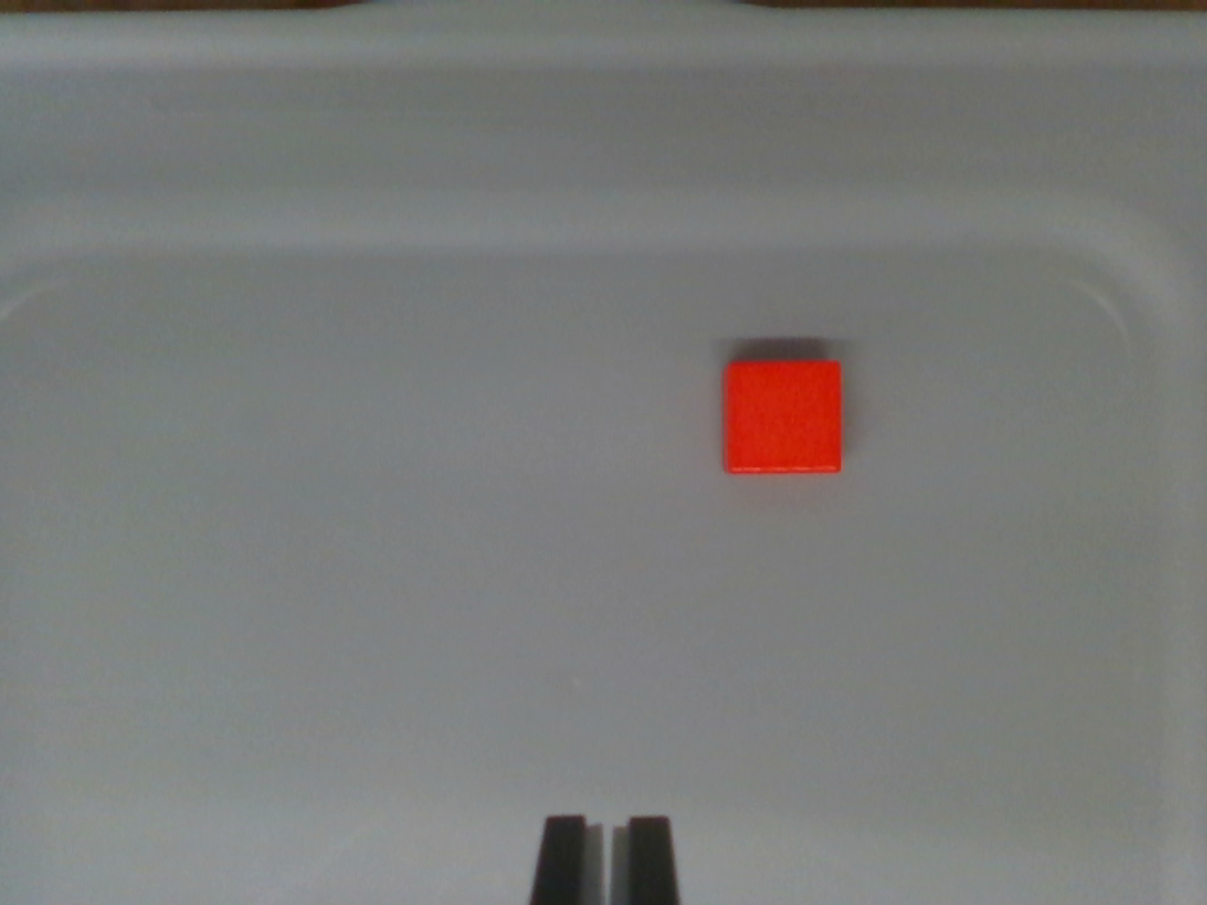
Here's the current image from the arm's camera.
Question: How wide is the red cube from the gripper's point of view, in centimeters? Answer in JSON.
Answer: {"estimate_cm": 4.5}

